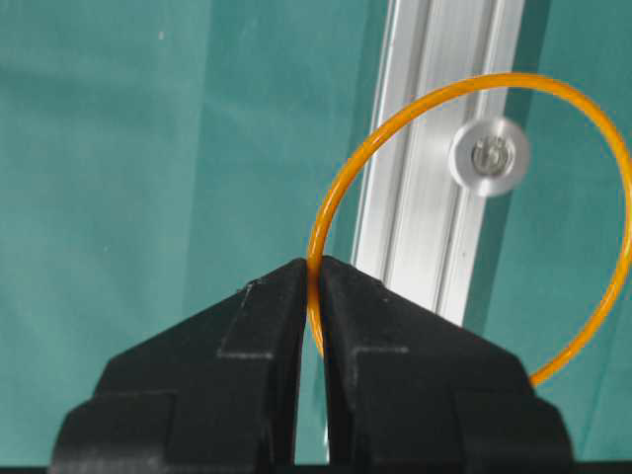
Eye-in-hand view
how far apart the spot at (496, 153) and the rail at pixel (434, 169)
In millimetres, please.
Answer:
43 mm.
